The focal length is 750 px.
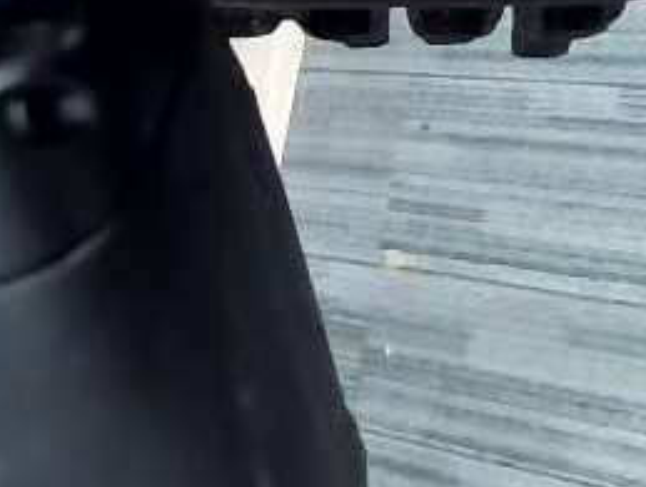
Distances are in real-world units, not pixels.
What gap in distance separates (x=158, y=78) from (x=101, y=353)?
0.019 meters

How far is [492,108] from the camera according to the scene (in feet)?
2.049

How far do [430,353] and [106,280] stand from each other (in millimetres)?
587

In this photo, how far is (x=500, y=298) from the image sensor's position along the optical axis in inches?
23.81

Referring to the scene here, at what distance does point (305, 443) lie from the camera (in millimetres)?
69

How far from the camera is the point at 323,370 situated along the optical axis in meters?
0.077

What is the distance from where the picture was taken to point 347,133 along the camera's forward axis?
2.209 feet

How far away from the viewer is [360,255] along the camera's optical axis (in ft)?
2.147

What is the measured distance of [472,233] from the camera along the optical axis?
24.37 inches

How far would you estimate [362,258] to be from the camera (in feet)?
2.142

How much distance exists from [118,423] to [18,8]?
29 mm

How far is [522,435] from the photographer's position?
1.921 ft

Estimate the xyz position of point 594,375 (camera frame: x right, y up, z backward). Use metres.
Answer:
(0.205, -0.099, -0.570)

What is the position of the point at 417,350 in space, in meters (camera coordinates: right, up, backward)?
(0.079, -0.087, -0.625)

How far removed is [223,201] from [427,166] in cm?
59.4

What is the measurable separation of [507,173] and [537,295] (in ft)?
0.335

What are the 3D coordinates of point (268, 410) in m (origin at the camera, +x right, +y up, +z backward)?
(-0.004, -0.014, -0.064)
